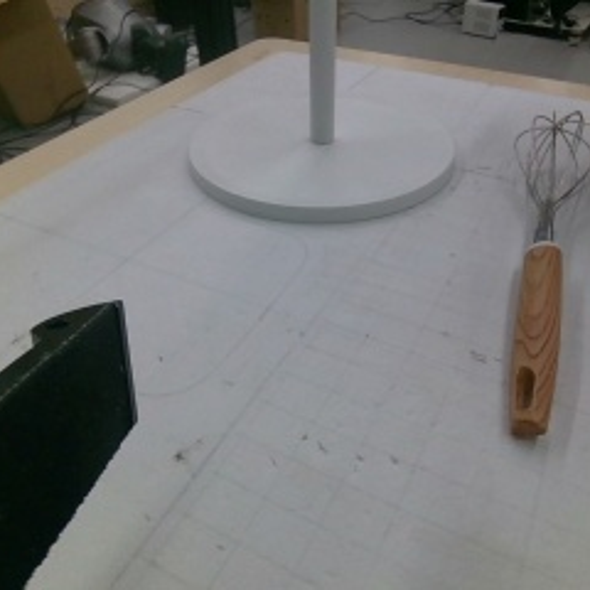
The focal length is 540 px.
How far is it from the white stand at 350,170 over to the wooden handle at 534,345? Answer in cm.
approx. 19.9 centimetres
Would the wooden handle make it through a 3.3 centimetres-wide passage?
yes
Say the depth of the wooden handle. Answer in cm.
approx. 24.7 centimetres
